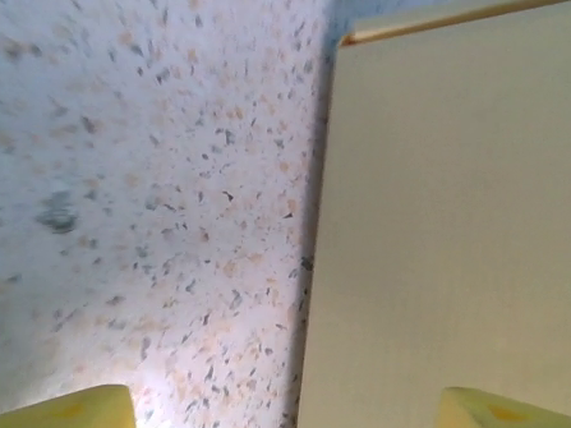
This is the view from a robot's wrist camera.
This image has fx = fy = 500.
Operator: What's the range from the camera to the spot at (263, 84)?
[A] 13.7 cm
[B] 5.3 cm
[C] 8.5 cm
Robot: A
Operator: Compute the depth of the spot at (125, 151) in camera coordinates.
[A] 6.9 cm
[B] 4.2 cm
[C] 11.2 cm
Robot: C
Operator: Give me the depth of the spot at (123, 88).
[A] 11.1 cm
[B] 22.1 cm
Robot: A
Operator: Checking: how far is the spot at (125, 151) from the spot at (294, 55)?
[A] 6.0 cm
[B] 8.7 cm
Robot: A
Operator: For this photo, is the spot at (294, 55) or the spot at (461, 72) closer to the camera?
[A] the spot at (461, 72)
[B] the spot at (294, 55)
Robot: A
Operator: The spot at (309, 327) from the spot at (263, 84), distance?
[A] 30.4 cm
[B] 14.6 cm
[C] 7.0 cm
[D] 3.4 cm
Robot: C
